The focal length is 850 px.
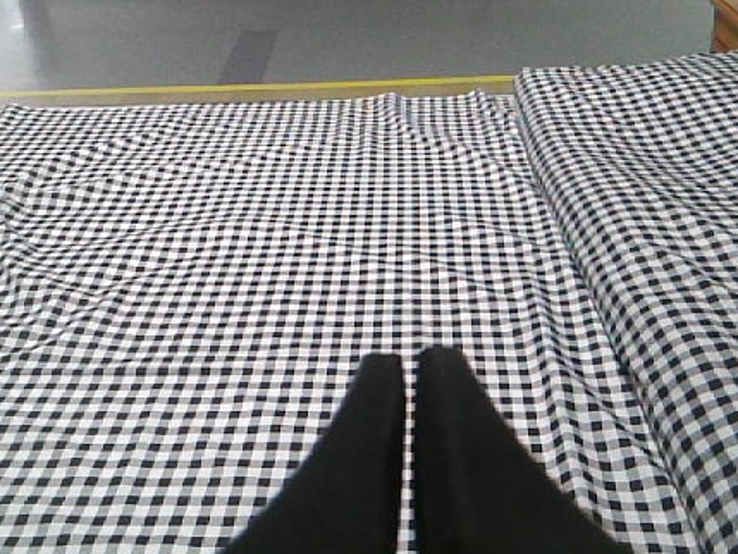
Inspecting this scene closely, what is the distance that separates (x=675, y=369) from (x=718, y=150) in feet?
1.557

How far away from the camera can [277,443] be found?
30.35 inches

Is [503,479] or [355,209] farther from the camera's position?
[355,209]

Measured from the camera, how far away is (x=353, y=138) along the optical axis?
136.0 cm

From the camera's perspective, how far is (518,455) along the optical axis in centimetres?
8.9

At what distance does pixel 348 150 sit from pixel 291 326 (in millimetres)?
468

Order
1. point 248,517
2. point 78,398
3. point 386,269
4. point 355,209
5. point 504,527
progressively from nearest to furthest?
point 504,527, point 248,517, point 78,398, point 386,269, point 355,209

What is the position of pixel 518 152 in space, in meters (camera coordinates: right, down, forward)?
(0.228, -0.189, 1.274)

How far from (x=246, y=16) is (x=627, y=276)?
359.1 cm

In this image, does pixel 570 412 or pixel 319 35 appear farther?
pixel 319 35

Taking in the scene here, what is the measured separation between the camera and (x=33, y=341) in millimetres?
932

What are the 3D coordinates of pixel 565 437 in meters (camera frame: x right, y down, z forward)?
(0.170, 0.138, 0.746)

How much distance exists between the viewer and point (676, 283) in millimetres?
820

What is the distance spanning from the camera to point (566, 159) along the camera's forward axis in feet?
3.672

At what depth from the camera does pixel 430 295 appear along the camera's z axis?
0.960 m

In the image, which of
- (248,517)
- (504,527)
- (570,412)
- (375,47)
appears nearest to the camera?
(504,527)

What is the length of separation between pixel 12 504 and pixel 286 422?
0.747 feet

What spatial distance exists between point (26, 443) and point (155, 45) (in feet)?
10.583

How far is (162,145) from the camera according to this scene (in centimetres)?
137.5

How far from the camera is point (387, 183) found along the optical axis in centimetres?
120.6

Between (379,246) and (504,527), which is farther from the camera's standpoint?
(379,246)

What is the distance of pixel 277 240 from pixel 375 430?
39.31 inches

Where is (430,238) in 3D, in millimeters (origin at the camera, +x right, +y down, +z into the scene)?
(79, -48, 1068)
